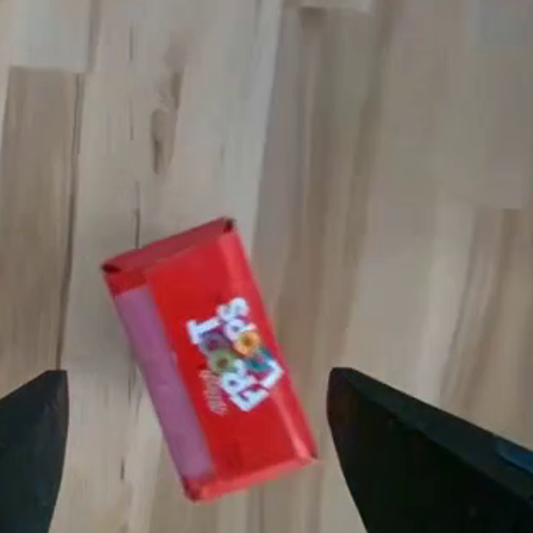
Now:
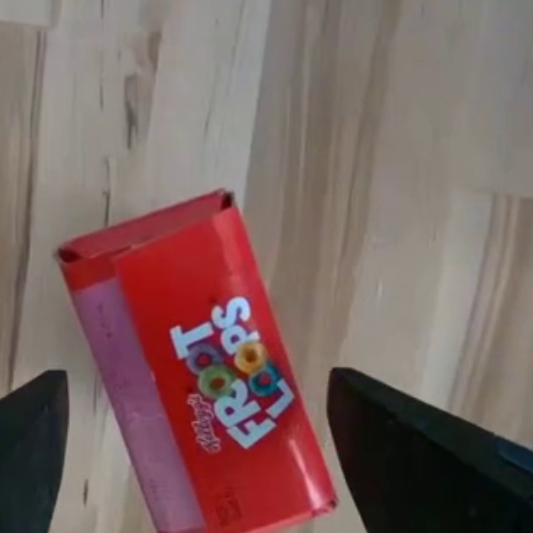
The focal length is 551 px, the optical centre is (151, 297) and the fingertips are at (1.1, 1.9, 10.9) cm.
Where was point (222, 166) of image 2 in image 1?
[236, 187]
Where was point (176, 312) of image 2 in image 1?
[191, 309]
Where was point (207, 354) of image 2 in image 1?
[215, 340]
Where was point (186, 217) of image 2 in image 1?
[198, 238]
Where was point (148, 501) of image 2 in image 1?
[171, 451]
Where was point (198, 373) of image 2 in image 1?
[208, 354]
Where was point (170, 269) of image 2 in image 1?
[186, 278]
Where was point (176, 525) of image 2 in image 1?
[194, 469]
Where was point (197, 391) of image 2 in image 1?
[207, 368]
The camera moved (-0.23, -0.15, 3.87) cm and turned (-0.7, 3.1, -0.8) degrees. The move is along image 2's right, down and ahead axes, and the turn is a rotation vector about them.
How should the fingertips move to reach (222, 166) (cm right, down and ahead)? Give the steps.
Match in image 1: (236, 187)
Lens distortion: small
With the camera's turn undone = (236, 187) rotated by (0.7, -3.1, 0.8) degrees = (207, 182)
Disparity in y = 182 - 166 = 16 px
Pixels from centre = 182 - 297 = -115 px
Depth = (focal length × move down - pixels from centre × move ahead) / disparity = (551 × (-0.15) - (-115) × 3.87) / 16 = (-82.65 - (-445.05)) / 16 = 362.4 / 16 = 22.6 cm
Right of the camera = (x - centre x) × depth / focal length = (222 - 151) × 22.6 / 551 = 2.9 cm
Down from the camera = (y - centre y) × depth / focal length = (166 - 297) × 22.6 / 551 = -5.4 cm
From the fingertips = (right, down, depth) - fingertips = (2.9, -5.4, 22.6) - (1.1, 1.9, 10.9) = (1.8, -7.3, 11.7) cm
Between the fingers? no
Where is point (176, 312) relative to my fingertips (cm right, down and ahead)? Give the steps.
Match in image 1: (191, 309)
Lens distortion: small
With the camera's turn undone = (191, 309) rotated by (0.7, -3.1, 0.8) degrees = (161, 303)
Disparity in x = 161 - 176 = -15 px
Pixels from centre = 161 - 151 = 10 px
Depth = (focal length × move right - pixels from centre × move ahead) / disparity = (551 × (-0.23) - 10 × 3.87) / (-15) = (-126.73 - 38.7) / (-15) = -165.43 / (-15) = 11.0 cm
Right of the camera = (x - centre x) × depth / focal length = (176 - 151) × 11.0 / 551 = 0.5 cm
Down from the camera = (y - centre y) × depth / focal length = (312 - 297) × 11.0 / 551 = 0.3 cm
From the fingertips = (right, down, depth) - fingertips = (0.5, 0.3, 11.0) - (1.1, 1.9, 10.9) = (-0.6, -1.6, 0.1) cm
Between the fingers? maybe
